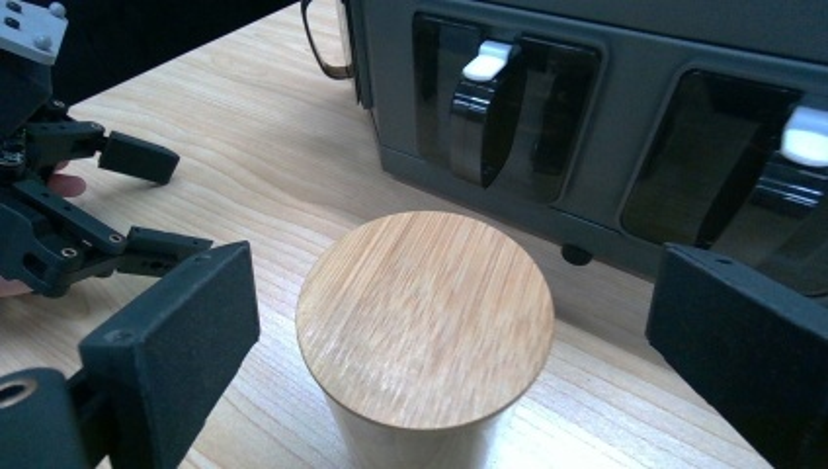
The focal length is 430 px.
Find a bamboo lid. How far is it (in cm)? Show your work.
Pixel: (426, 311)
Endpoints: (297, 320), (551, 320)
Size in pixels = 551 − 297 = 254 px
Real size ≈ 6.1 cm
Distance from the camera = focal length × real size ÷ size in pixels = 430 × 6.1 ÷ 254 = 10.3 cm
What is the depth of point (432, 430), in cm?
8.5
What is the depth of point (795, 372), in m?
0.063
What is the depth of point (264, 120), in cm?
32.3
